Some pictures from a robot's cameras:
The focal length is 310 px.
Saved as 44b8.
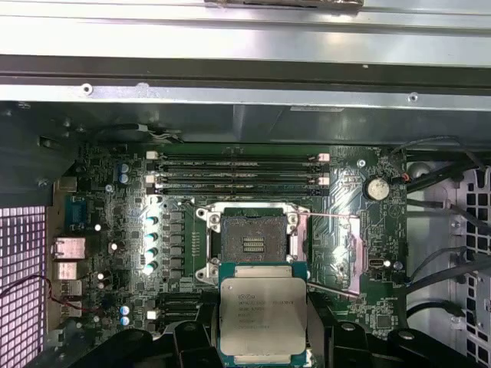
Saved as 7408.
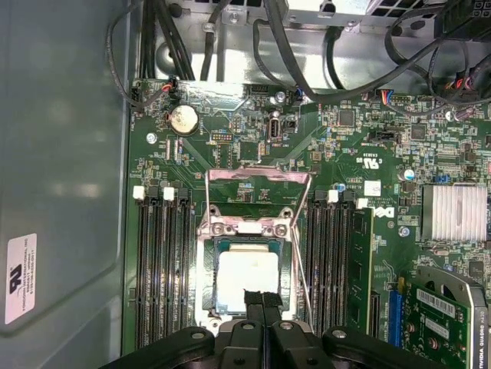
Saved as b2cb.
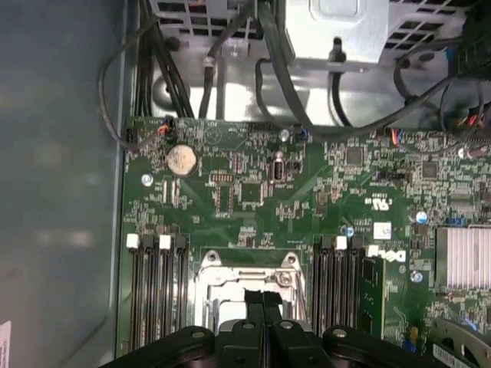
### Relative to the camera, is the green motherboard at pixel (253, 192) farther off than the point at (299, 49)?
Yep.

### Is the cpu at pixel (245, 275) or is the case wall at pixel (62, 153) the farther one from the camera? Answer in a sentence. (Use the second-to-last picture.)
I think the cpu.

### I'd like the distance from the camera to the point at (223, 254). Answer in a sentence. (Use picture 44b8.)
The depth is 27.2 centimeters.

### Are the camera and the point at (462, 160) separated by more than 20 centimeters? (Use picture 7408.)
Yep.

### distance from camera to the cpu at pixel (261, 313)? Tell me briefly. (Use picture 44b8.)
15.1 centimeters, roughly.

